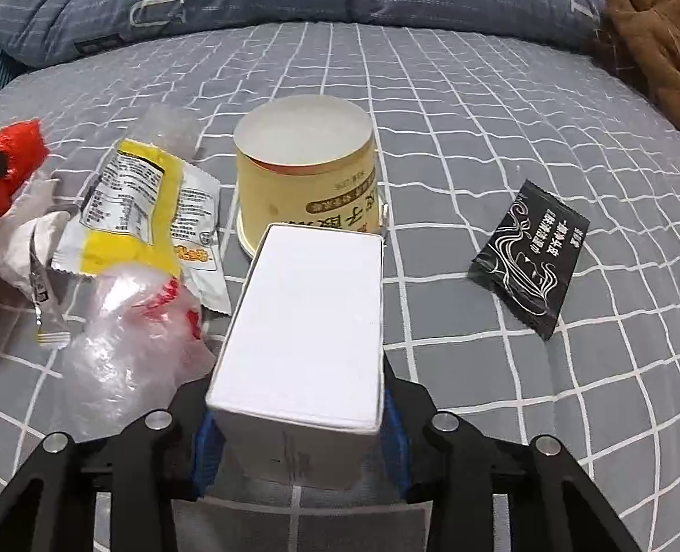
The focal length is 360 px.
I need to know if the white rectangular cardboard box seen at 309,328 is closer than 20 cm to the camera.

Yes

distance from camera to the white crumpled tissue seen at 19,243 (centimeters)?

Approx. 14.1 cm

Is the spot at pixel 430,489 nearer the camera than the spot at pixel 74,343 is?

Yes

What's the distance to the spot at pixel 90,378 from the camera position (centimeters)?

Approx. 9.4 cm

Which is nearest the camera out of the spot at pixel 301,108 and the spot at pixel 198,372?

The spot at pixel 198,372

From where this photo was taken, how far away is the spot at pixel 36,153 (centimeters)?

Approx. 18.4 cm

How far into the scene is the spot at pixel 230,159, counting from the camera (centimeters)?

Approx. 25.0 cm

